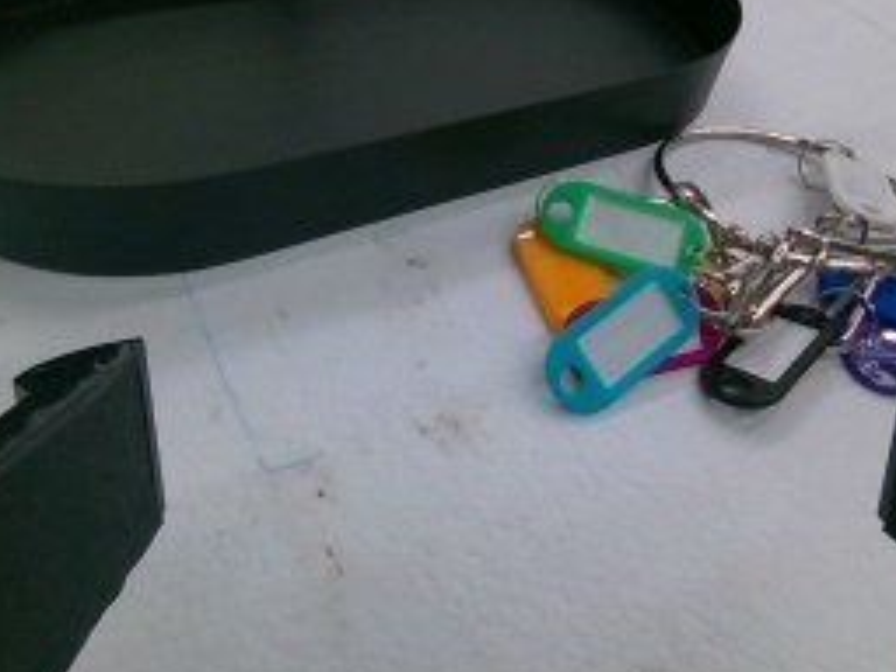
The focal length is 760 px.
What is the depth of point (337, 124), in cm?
25.2
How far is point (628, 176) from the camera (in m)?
0.25
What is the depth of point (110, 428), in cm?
8.0
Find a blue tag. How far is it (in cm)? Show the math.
Pixel: (638, 327)
Opposite edges: (596, 307), (649, 373)
Span in the image = sqrt((649 - 596)^2 + (373 - 307)^2) = 85 px
Real span: about 2.1 cm
Depth = focal length * real span / span in the image = 760 * 2.1 / 85 = 18.8 cm
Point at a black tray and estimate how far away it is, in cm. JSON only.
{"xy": [169, 92], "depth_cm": 25.1}
